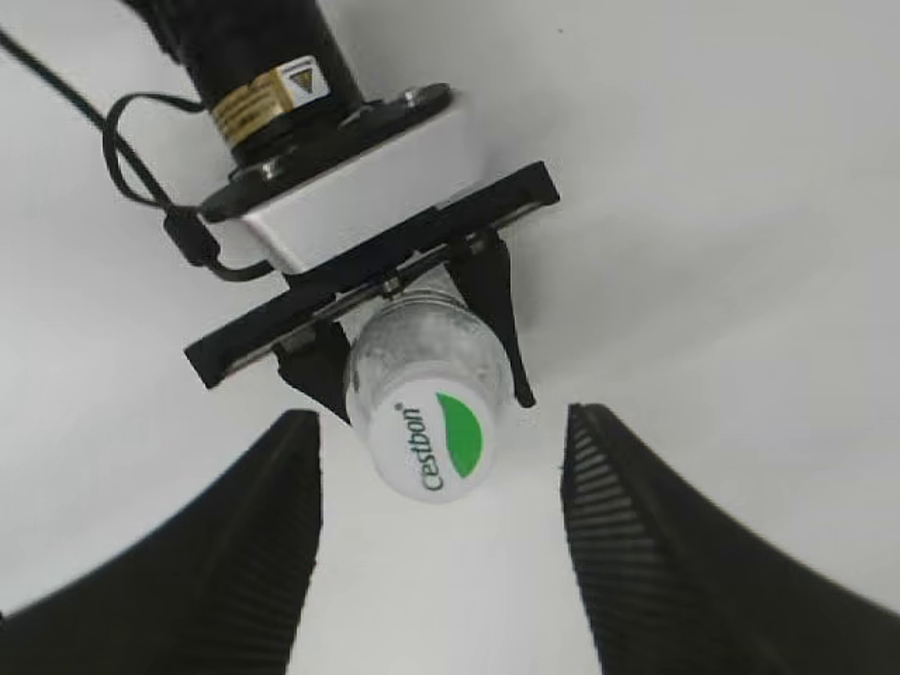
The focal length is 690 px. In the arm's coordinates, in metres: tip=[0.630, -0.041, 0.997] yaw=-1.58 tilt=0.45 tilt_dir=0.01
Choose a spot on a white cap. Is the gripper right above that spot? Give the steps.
White cap: at (432, 428)
Spot straight below the gripper: (445, 430)
Offset right in the picture: about -0.003 m
Offset up in the picture: about 0.000 m
Picture right, in the arm's axes = (cos(yaw), sin(yaw)) = (cos(-1.58), sin(-1.58)) = (-0.009, -1.000)
Picture up, in the arm's axes = (-sin(yaw), cos(yaw)) = (1.000, -0.009)
Move = offset right * picture right + offset up * picture up = -0.003 * (-0.009, -1.000) + 0.000 * (1.000, -0.009) = (0.000, 0.003) m
Target = tip + move = (0.630, -0.041) + (0.000, 0.003) = (0.630, -0.038) m
Distance to move = sqrt(0.000^2 + 0.003^2) = 0.003 m
Lined up (within 0.02 m)? 0.003 < 0.02, so yes
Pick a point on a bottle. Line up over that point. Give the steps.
Bottle: at (429, 373)
Spot straight below the gripper: (445, 430)
Offset right in the picture: about -0.004 m
Offset up in the picture: about 0.012 m
Picture right, in the arm's axes = (cos(yaw), sin(yaw)) = (cos(-1.58), sin(-1.58)) = (-0.009, -1.000)
Picture up, in the arm's axes = (-sin(yaw), cos(yaw)) = (1.000, -0.009)
Move = offset right * picture right + offset up * picture up = -0.004 * (-0.009, -1.000) + 0.012 * (1.000, -0.009) = (0.012, 0.004) m
Target = tip + move = (0.630, -0.041) + (0.012, 0.004) = (0.642, -0.037) m
Distance to move = sqrt(0.012^2 + 0.004^2) = 0.013 m
Lined up already (within 0.02 m)? 0.013 < 0.02, so yes
